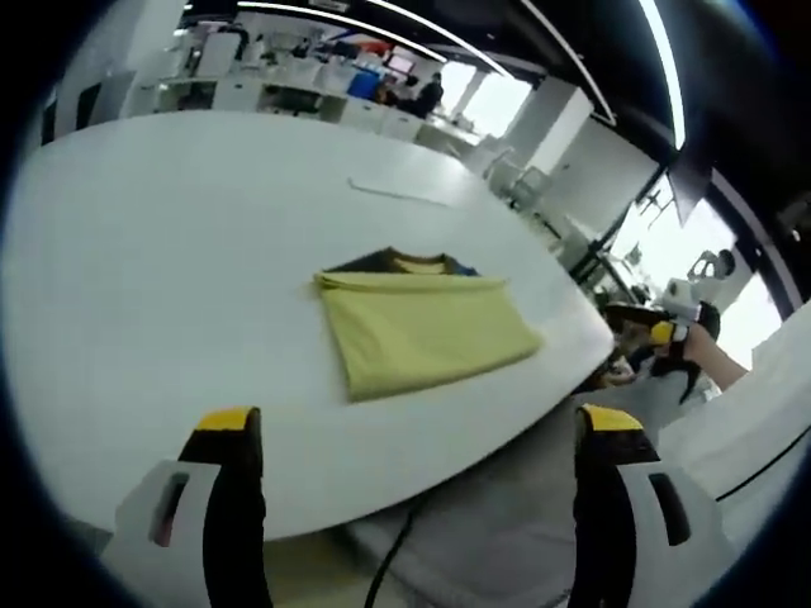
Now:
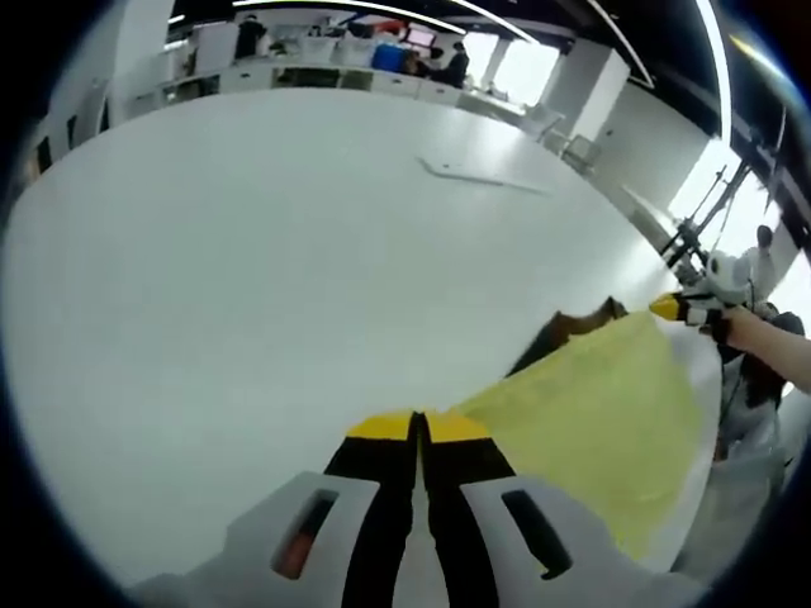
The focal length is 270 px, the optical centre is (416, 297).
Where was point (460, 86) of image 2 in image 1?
[424, 116]
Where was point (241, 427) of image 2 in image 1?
[250, 253]
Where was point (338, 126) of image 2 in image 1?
[306, 153]
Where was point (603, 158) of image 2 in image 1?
[554, 190]
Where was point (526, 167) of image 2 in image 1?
[431, 186]
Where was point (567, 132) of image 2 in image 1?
[522, 164]
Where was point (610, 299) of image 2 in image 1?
[443, 253]
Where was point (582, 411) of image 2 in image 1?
[388, 279]
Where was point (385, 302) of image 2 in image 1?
[310, 230]
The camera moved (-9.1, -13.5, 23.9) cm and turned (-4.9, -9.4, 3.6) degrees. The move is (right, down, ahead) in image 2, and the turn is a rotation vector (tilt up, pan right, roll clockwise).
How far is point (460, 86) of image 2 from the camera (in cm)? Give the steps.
Same point in image 1: (424, 116)
Lens distortion: too large to triangulate
Depth ≈ 191.2 cm
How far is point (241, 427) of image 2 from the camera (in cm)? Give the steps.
Same point in image 1: (250, 253)
Lens distortion: too large to triangulate
Depth ≈ 9.7 cm
